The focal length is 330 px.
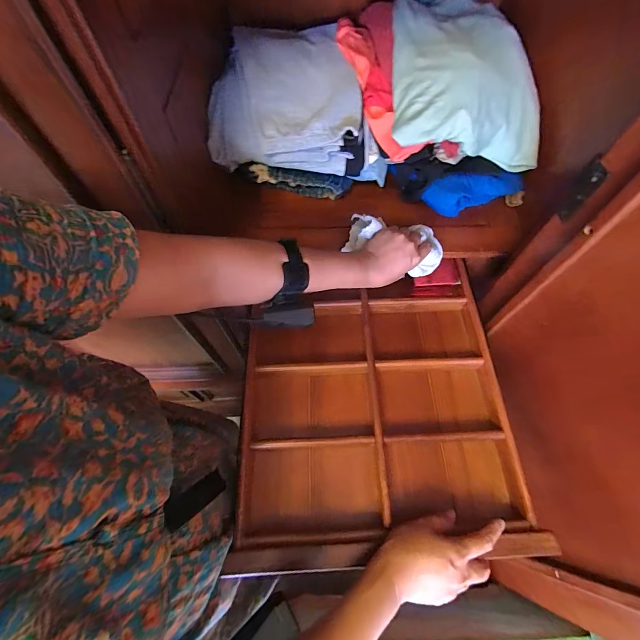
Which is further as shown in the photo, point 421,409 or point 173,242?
point 421,409

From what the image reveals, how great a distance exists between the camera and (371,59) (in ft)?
1.822

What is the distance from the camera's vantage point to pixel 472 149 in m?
0.480

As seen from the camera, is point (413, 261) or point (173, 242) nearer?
point (173, 242)

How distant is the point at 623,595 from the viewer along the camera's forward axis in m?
0.362

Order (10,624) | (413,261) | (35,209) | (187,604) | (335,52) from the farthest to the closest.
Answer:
(335,52)
(413,261)
(187,604)
(35,209)
(10,624)

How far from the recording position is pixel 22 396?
0.210 m

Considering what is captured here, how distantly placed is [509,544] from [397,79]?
666 mm

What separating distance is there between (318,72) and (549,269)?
0.470 m

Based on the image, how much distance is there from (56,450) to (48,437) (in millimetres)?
10

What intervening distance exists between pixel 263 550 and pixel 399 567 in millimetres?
159

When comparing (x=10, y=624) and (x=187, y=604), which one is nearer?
(x=10, y=624)

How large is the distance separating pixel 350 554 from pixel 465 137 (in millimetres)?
580

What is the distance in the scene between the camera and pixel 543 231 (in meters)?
0.421

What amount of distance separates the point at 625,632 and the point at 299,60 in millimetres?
914

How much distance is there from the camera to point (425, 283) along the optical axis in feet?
1.915

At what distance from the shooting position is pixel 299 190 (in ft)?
1.999

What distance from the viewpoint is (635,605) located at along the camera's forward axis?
347 mm

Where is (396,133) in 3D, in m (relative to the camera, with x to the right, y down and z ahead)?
(0.117, -0.279, 0.473)

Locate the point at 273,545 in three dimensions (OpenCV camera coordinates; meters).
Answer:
(-0.054, 0.270, 0.405)

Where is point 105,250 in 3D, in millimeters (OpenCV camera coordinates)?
(-168, -55, 264)

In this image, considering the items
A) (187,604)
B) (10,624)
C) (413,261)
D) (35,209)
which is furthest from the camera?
(413,261)

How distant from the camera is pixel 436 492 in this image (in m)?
0.480
